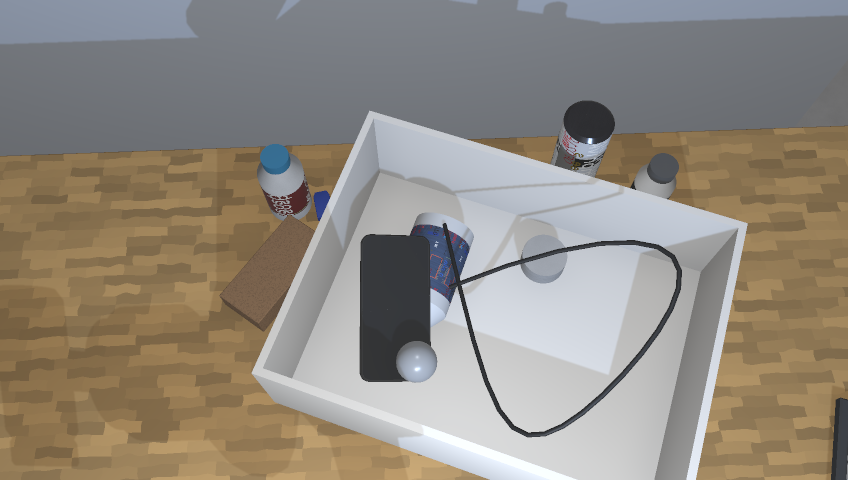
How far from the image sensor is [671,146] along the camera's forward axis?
3.110ft

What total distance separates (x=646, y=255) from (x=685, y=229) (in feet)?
0.278

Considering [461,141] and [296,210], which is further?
[296,210]

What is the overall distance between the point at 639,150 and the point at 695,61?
0.570 metres

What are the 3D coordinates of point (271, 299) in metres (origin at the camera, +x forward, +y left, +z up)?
(0.837, 0.163, -0.064)

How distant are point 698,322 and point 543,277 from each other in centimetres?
16.6

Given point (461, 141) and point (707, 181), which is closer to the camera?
point (461, 141)

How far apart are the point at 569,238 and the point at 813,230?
282mm

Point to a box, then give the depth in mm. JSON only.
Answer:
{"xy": [269, 274], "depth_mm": 849}

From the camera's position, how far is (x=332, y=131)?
62.49 inches

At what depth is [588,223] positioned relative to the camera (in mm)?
868

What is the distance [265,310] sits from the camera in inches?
32.77

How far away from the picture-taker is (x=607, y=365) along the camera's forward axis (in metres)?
0.835

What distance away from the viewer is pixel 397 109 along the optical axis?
1.524 meters

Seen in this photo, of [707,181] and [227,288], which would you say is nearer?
[227,288]

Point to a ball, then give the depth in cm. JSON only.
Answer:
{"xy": [416, 361], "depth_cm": 73.6}

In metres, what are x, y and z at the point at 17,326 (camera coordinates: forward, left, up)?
(0.858, 0.446, -0.095)

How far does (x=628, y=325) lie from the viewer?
0.853 m

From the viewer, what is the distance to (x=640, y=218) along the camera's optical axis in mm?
820
